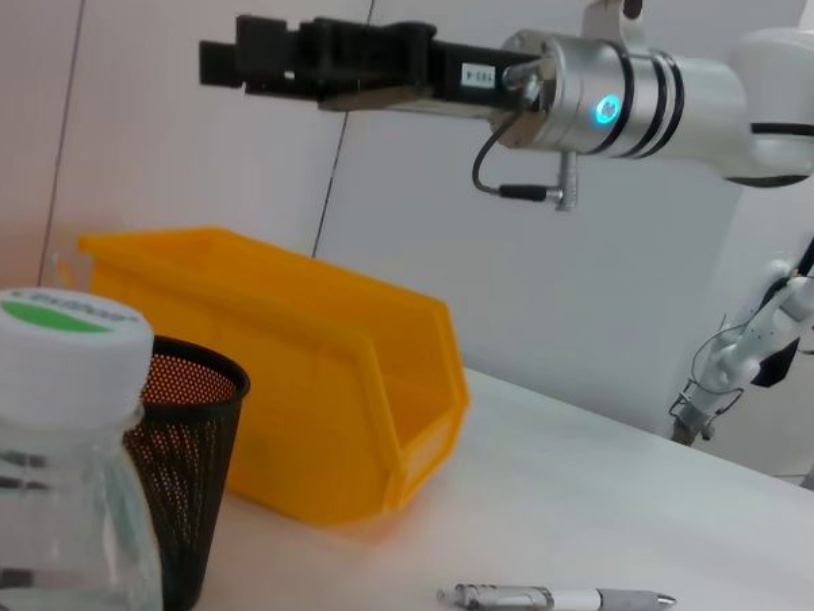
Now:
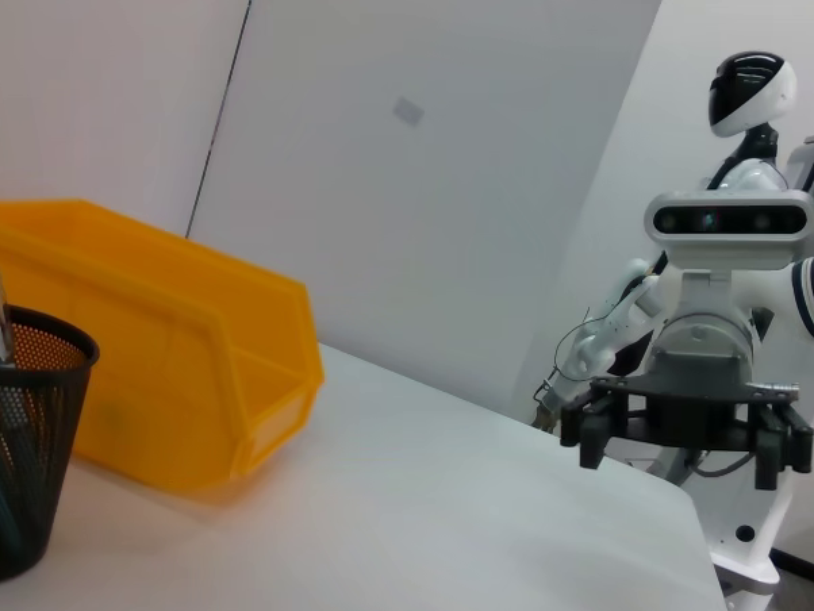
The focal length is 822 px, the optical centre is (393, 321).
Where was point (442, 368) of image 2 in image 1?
[585, 385]
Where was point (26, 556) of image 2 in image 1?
[183, 599]
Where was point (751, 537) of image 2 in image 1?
out of view
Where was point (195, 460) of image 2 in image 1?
[345, 493]
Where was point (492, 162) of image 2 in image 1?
[632, 163]
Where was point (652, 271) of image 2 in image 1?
[797, 271]
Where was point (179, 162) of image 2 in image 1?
[304, 185]
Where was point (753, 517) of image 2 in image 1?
out of view
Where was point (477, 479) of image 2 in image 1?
[640, 507]
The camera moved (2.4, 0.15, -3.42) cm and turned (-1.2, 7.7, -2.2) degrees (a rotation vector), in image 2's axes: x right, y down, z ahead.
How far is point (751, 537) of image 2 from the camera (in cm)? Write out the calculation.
Match in image 1: out of view, so can't triangulate
Estimated depth: about 195.4 cm
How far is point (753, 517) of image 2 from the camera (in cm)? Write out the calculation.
Match in image 1: out of view, so can't triangulate
Estimated depth: about 194.3 cm
